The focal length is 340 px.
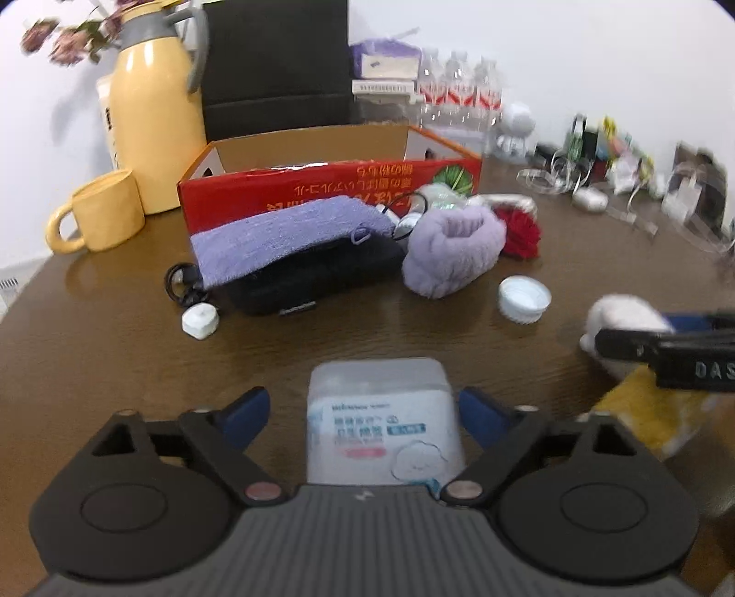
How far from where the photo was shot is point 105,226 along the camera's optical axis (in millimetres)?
314

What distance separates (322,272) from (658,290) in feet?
1.165

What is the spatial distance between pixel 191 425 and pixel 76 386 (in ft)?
0.612

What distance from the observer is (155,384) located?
0.186 meters

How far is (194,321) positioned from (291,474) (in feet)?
0.425

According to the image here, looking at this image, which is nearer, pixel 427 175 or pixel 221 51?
pixel 427 175

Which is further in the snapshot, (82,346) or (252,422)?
(82,346)

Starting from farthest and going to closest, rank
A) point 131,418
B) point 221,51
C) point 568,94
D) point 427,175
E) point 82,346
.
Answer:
1. point 568,94
2. point 221,51
3. point 427,175
4. point 82,346
5. point 131,418

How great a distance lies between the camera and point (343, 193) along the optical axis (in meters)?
0.321

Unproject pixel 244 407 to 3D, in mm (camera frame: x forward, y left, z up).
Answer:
(114, 44, -36)

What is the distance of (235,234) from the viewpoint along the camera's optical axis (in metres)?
0.234

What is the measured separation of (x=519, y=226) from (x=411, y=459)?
259 millimetres

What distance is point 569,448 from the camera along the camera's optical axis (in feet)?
0.257

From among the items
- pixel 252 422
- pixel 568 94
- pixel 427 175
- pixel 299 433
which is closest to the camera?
pixel 252 422

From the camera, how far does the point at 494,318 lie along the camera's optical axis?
0.787ft

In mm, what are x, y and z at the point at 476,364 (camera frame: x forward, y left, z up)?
(206, -68, -36)

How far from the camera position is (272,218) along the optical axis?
0.249m

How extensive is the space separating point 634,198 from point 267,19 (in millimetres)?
775

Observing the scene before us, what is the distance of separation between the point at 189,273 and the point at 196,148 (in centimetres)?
24.3

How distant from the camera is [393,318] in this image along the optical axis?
23.8 centimetres

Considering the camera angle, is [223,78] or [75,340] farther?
[223,78]

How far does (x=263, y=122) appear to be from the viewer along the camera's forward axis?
49.1cm

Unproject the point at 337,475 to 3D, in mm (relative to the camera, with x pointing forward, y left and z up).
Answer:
(100, 9, -54)
